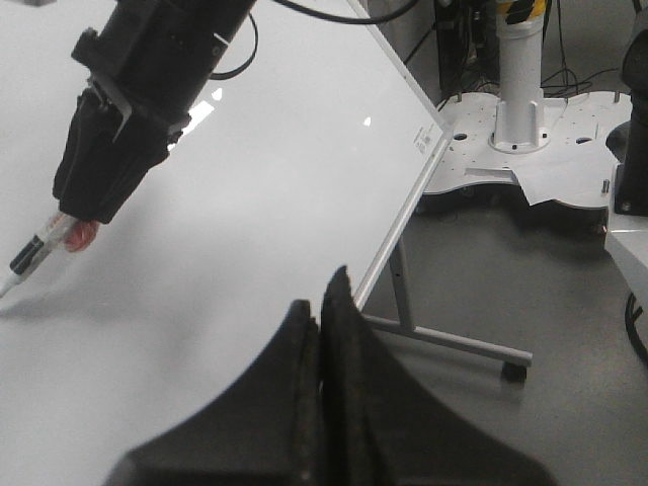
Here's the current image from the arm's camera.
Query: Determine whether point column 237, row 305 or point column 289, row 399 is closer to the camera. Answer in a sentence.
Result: Pretty sure it's point column 289, row 399.
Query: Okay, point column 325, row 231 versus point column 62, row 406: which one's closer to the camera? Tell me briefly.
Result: Closer: point column 62, row 406
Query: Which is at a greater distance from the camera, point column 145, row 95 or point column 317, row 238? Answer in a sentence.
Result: The more distant is point column 317, row 238.
